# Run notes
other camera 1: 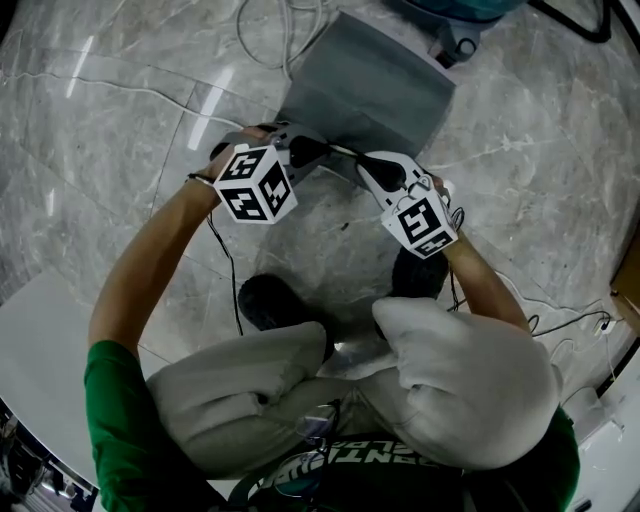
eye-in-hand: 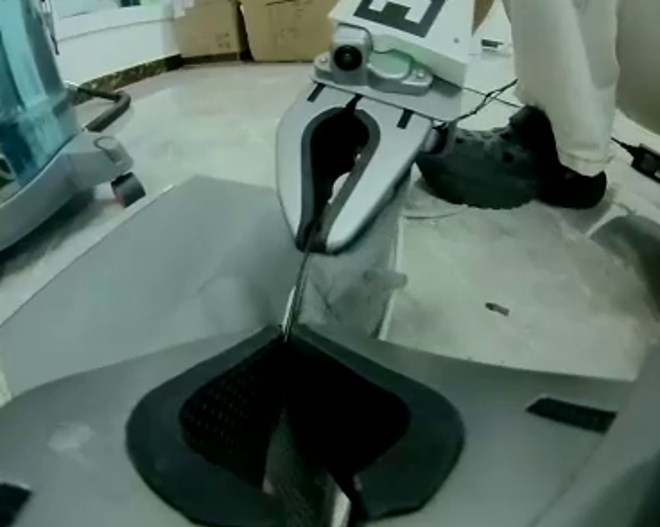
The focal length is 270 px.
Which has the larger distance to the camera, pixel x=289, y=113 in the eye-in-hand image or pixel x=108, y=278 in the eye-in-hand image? Pixel x=108, y=278 in the eye-in-hand image.
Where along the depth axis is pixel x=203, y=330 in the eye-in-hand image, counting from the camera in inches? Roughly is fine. 8in.
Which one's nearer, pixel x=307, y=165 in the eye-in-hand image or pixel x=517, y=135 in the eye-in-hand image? Pixel x=307, y=165 in the eye-in-hand image.
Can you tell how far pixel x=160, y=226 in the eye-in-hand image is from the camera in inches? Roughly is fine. 11in.
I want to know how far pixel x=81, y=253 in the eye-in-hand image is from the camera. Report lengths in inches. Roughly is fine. 10in.
